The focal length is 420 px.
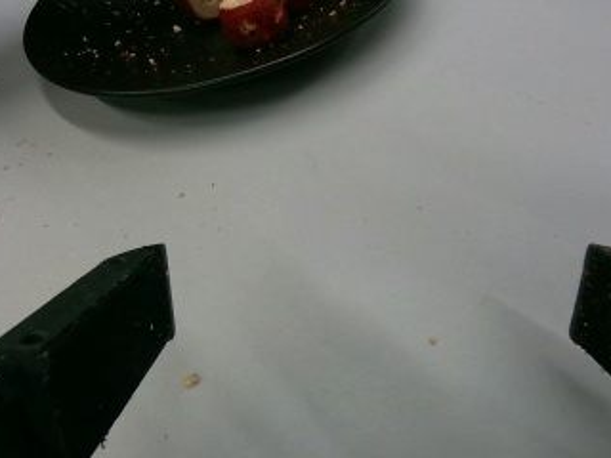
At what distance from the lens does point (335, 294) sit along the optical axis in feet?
0.413

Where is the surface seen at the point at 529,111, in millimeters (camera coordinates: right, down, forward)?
(87, -46, 155)

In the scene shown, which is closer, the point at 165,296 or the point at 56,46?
the point at 165,296

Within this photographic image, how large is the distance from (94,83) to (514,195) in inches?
6.91

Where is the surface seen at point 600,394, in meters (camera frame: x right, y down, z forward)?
(0.072, 0.040, 0.096)

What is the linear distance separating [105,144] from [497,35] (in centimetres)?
18.7

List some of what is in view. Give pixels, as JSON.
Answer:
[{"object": "fruit", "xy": [254, 20]}]

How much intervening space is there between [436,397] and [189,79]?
148 mm

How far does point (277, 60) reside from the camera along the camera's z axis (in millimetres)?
164

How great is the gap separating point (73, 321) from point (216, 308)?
0.228 feet

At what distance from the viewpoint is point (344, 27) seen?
0.170 m

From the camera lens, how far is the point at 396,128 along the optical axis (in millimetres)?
163

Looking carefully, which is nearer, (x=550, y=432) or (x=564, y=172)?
(x=550, y=432)

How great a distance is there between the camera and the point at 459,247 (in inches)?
5.01

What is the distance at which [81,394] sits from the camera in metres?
0.063

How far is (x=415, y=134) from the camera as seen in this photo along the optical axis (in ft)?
0.523

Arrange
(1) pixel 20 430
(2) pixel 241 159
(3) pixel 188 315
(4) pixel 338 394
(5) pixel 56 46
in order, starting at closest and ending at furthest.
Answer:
1. (1) pixel 20 430
2. (4) pixel 338 394
3. (3) pixel 188 315
4. (2) pixel 241 159
5. (5) pixel 56 46

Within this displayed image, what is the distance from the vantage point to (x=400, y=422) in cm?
10.2
